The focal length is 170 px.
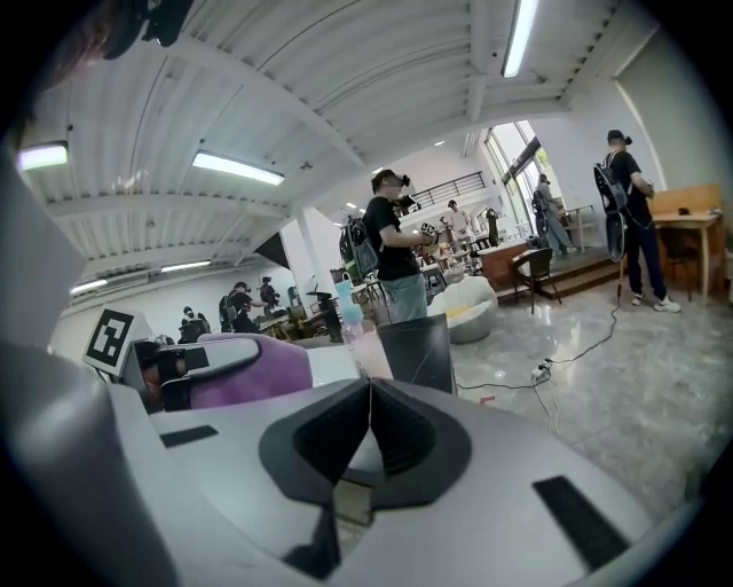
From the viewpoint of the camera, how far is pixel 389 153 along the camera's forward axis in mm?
2341

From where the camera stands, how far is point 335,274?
12.132 ft

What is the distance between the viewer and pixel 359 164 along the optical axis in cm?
242.1

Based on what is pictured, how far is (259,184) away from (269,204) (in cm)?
72.2

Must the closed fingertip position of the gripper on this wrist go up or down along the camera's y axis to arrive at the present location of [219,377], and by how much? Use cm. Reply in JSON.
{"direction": "down", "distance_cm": 2.4}

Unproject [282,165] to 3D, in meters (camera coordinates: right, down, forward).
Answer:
(-1.315, -1.912, 2.060)

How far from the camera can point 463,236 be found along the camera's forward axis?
314.0 cm

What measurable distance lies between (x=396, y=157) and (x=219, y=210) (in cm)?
300.9

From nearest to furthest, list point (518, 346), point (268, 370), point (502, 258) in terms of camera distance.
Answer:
point (268, 370) < point (518, 346) < point (502, 258)

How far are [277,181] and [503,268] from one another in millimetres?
3261

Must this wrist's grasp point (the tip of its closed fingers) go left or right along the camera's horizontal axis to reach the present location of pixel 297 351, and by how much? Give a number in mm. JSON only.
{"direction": "left", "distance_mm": 79}

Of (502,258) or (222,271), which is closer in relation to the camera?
(502,258)

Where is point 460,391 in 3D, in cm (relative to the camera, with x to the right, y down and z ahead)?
(64.9, 70.1, 107.0)

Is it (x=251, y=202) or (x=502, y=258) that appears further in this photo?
(x=251, y=202)

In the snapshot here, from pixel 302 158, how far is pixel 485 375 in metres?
3.385

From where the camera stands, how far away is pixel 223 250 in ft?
11.756

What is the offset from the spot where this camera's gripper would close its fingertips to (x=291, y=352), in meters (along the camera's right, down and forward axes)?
(-0.084, 0.014, 0.076)

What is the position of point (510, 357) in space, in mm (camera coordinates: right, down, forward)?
(1144, 516, 1150)

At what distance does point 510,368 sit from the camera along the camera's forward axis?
1042 mm

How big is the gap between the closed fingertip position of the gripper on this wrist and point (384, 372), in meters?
0.118

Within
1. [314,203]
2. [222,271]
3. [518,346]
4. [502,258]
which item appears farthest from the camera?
[222,271]

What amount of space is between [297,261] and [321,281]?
1092mm

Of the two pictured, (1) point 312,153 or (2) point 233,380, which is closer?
(2) point 233,380

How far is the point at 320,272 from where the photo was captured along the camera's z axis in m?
3.342

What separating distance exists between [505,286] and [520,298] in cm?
29.6

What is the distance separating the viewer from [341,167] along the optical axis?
2.646m

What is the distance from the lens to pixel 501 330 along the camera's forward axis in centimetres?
155.3
